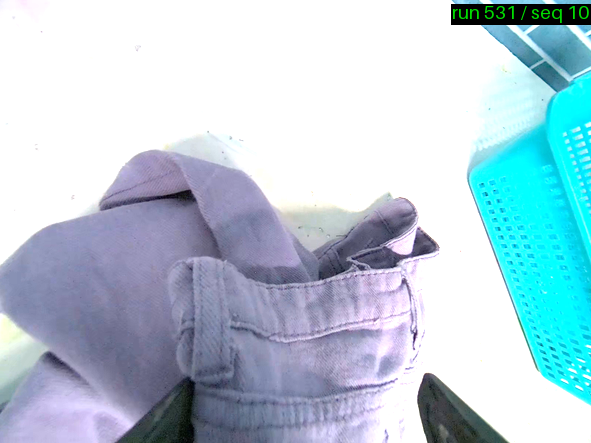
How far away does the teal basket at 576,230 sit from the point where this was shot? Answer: 21.6 cm.
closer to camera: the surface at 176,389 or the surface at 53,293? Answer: The surface at 176,389.
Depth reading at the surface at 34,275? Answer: 12.3 cm.
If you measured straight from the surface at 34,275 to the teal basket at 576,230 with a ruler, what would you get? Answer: 39.5 cm.
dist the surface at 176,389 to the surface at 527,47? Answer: 56.9 cm.
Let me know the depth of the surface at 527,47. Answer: 37.3 cm.
